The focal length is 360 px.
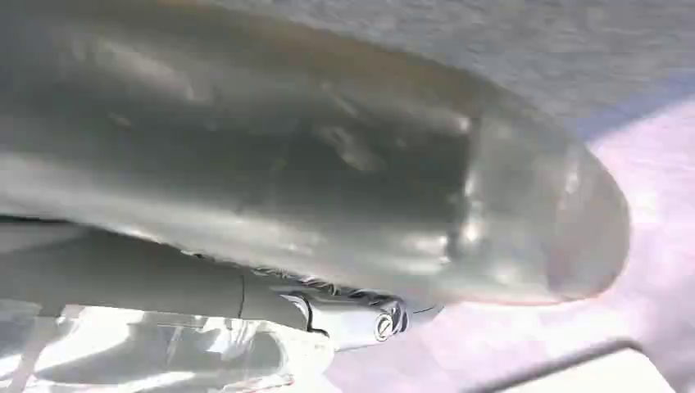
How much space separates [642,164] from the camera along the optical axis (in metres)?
1.138
